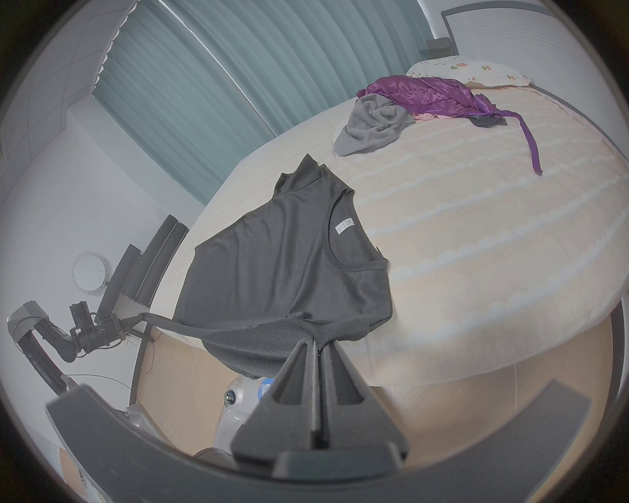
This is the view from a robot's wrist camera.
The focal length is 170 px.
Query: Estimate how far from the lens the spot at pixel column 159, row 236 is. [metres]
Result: About 1.686 metres.
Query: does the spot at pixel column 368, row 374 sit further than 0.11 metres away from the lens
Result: yes
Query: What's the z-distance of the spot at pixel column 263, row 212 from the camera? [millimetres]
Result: It's roughly 455 millimetres from the lens.
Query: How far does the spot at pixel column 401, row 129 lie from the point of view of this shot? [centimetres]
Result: Looks like 36.8 centimetres.
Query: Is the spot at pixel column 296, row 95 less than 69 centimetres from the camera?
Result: no
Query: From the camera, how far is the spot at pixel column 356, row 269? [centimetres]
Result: Roughly 22.3 centimetres.
